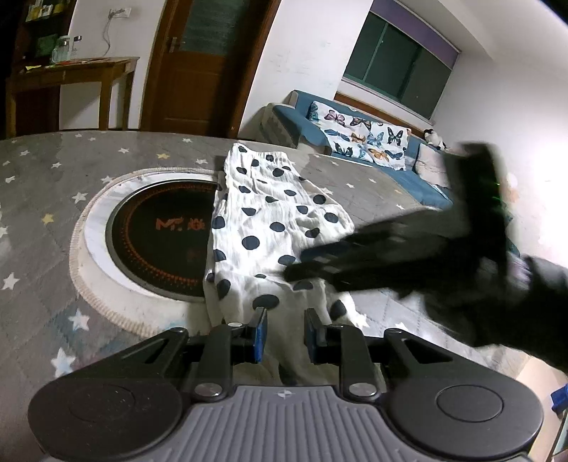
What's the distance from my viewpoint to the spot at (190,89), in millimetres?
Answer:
about 1986 millimetres
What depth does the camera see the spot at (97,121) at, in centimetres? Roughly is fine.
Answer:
about 167 centimetres
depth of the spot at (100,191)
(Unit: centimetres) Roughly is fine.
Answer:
about 30 centimetres
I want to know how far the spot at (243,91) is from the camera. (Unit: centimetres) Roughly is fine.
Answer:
about 196 centimetres
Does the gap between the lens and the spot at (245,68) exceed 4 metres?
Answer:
no
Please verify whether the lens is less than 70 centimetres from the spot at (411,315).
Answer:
yes
